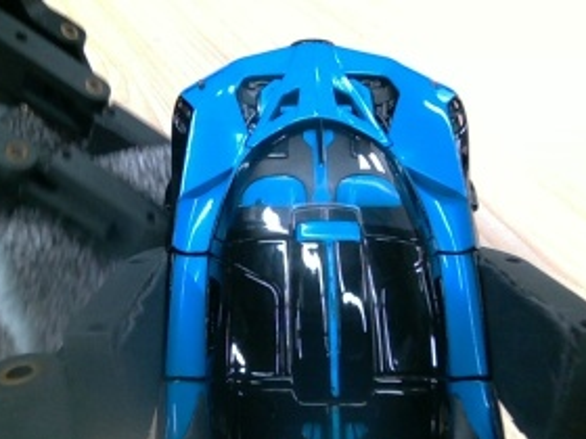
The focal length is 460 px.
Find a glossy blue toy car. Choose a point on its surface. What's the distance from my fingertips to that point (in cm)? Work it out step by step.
Where the fingertips would meet: at (313, 276), depth ≈ 11.2 cm
Glossy blue toy car: at (331, 402), depth ≈ 7.7 cm
Ahead = object depth - fingertip depth = 7.7 - 11.2 = -3.5 cm
Right of the fingertips ≈ 0.0 cm
Down from the fingertips ≈ 1.9 cm
Distance = sqrt(ahead^2 + right^2 + down^2) = sqrt((-3.5)^2 + 0.0^2 + 1.9^2) = 4.0 cm
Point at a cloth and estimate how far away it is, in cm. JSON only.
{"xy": [24, 270], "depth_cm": 11.5}
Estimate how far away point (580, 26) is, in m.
0.312
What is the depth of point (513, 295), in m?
0.074
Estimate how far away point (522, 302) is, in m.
0.072
